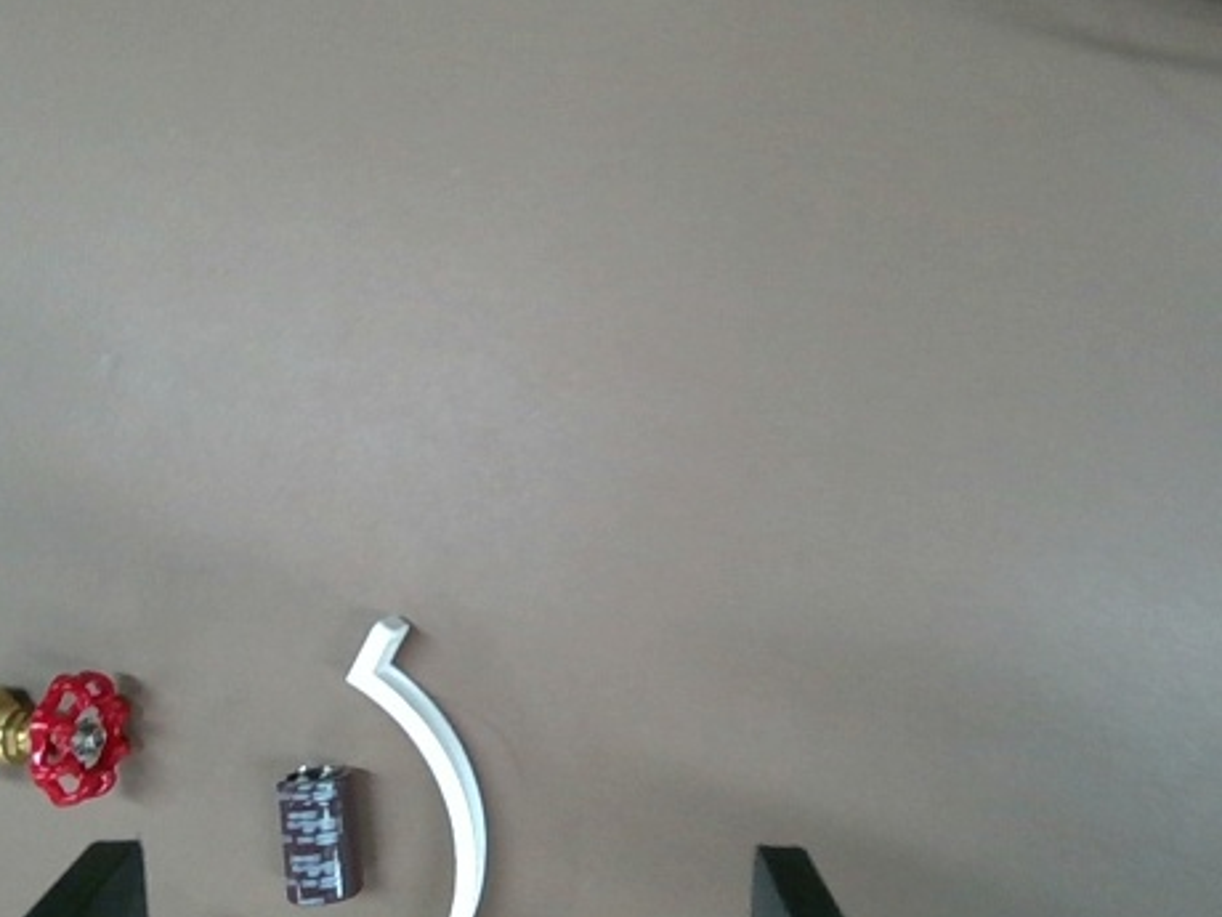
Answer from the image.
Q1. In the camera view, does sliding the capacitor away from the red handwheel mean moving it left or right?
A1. right

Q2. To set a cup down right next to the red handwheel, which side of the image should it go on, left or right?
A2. left

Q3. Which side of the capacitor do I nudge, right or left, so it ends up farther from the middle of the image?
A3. right

